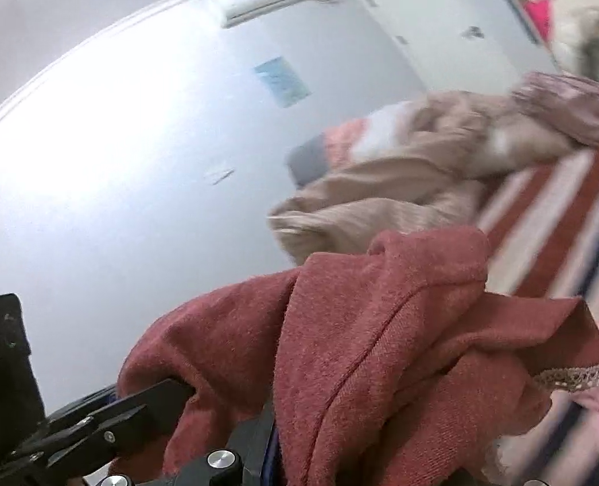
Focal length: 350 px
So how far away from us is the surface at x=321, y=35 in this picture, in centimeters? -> 288.3 centimeters.
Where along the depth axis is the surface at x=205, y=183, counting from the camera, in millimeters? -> 2372 millimeters.
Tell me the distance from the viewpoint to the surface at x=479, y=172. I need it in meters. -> 0.860 meters.
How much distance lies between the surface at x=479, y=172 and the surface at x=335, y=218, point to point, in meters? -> 0.507 meters.
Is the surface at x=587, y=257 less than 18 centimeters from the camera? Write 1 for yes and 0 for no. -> 0
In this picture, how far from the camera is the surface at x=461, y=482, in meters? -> 0.059 meters.
